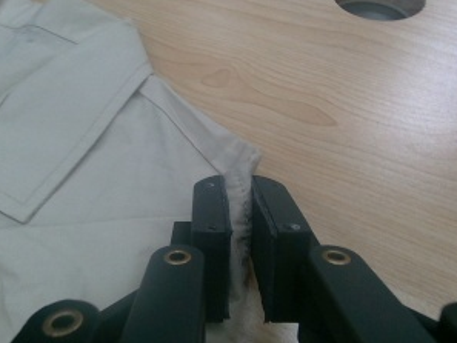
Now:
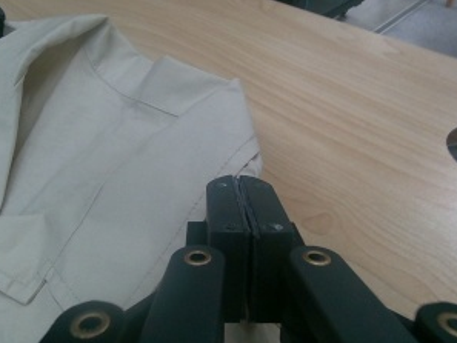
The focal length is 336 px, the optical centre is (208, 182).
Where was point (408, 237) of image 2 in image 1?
[300, 74]
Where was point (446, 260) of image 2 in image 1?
[334, 86]
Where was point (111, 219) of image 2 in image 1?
[3, 106]
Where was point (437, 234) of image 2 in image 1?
[326, 67]
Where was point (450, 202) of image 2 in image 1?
[336, 41]
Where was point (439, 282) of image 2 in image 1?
[328, 103]
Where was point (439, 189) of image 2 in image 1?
[327, 32]
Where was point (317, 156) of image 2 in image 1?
[213, 24]
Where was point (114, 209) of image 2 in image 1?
[5, 97]
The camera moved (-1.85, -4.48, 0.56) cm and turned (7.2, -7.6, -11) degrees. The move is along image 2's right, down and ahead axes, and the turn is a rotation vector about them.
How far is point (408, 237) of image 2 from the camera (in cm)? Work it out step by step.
Match in image 1: (300, 74)
Lens distortion: small
Corrected for the turn = (300, 74) rotated by (-7.2, 7.6, 11) degrees = (362, 139)
Parallax in y = 139 - 237 = -98 px
Pixels from centre = 139 - 182 = -43 px
Depth = (focal length · move down - pixels from centre · move ahead) / parallax = (336 · (-4.48) - (-43) · 0.56) / (-98) = (-1505.28 - (-24.08)) / (-98) = -1481.2 / (-98) = 15.1 cm
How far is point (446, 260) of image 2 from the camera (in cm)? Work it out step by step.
Match in image 1: (334, 86)
Lens distortion: small
Corrected for the turn = (334, 86) rotated by (-7.2, 7.6, 11) degrees = (397, 156)
Parallax in y = 156 - 260 = -104 px
Pixels from centre = 156 - 182 = -26 px
Depth = (focal length · move down - pixels from centre · move ahead) / parallax = (336 · (-4.48) - (-26) · 0.56) / (-104) = (-1505.28 - (-14.56)) / (-104) = -1490.72 / (-104) = 14.3 cm
